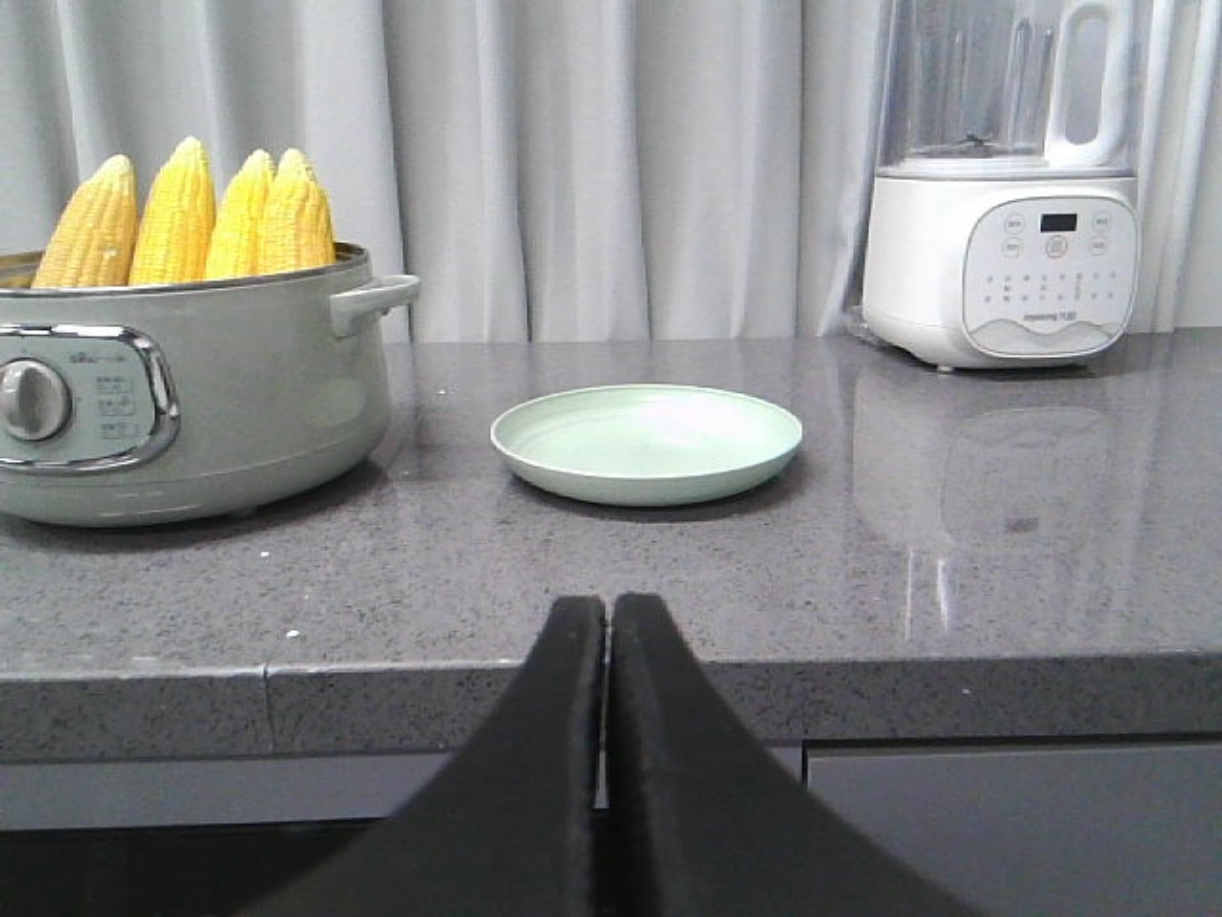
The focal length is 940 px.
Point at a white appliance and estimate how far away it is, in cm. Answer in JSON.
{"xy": [1003, 243], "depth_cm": 76.5}
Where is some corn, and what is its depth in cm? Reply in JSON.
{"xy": [90, 243], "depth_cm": 59.7}
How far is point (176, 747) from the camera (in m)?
0.394
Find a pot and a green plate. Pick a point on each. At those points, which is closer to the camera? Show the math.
Pot: at (172, 402), depth: about 47.6 cm
Green plate: at (613, 444), depth: about 63.8 cm
Compare the depths: 47.6 < 63.8
Closer: pot
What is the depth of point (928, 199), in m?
0.797
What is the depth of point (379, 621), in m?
0.423
